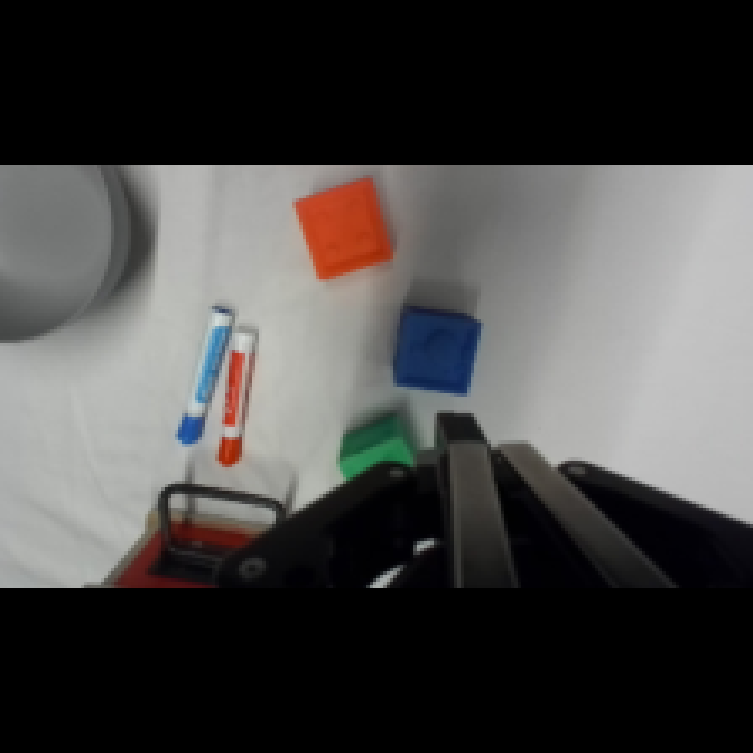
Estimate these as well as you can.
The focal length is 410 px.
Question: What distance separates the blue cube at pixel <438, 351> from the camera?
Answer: Approximately 28.4 centimeters.

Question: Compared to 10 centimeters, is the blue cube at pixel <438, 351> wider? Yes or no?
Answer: no

